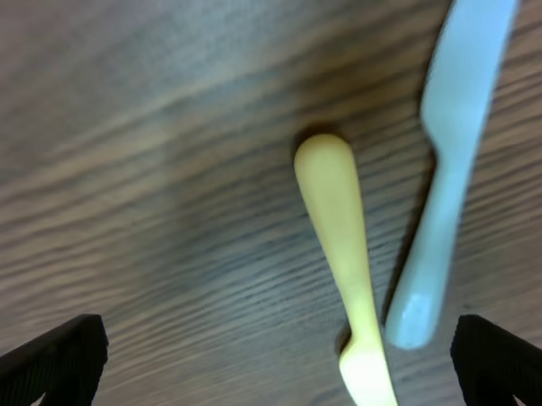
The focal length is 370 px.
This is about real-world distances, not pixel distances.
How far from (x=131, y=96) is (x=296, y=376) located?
0.153 m

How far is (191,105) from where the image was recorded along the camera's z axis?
135mm

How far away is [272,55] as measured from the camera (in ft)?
0.417

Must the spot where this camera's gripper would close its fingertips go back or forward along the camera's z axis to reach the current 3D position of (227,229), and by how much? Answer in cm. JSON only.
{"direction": "forward", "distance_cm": 6.0}

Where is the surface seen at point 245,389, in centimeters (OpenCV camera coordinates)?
(-1.3, 9.8, 19.2)

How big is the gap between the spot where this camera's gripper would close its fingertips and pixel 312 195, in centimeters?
6.1

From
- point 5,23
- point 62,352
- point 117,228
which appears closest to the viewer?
point 62,352

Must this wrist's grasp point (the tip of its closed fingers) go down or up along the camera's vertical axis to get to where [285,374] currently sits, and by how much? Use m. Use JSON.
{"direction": "down", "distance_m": 0.054}

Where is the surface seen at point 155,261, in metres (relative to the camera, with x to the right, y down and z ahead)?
(-0.051, 0.026, 0.162)

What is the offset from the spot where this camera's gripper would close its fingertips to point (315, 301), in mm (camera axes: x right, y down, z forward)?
(20, 11, 74)

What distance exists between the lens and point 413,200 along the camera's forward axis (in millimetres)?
148

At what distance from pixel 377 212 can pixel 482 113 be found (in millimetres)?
52

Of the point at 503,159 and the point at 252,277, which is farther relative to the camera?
the point at 252,277

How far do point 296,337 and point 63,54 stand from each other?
153mm

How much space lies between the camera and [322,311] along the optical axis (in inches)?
6.72

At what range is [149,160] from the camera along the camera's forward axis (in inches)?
5.64

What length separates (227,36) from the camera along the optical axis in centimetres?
12.5

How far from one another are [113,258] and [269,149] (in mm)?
85

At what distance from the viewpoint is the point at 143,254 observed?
16.1 centimetres

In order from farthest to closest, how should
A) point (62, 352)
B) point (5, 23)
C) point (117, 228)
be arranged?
1. point (117, 228)
2. point (5, 23)
3. point (62, 352)

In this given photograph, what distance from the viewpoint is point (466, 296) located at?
165 mm

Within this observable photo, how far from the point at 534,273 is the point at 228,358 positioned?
0.147 meters

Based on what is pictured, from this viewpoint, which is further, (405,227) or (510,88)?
(405,227)

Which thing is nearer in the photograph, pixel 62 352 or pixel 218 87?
pixel 62 352

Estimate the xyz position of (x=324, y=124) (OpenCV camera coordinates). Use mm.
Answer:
(20, -29, 136)

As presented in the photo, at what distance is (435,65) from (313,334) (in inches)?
5.00

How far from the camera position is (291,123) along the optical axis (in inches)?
5.37
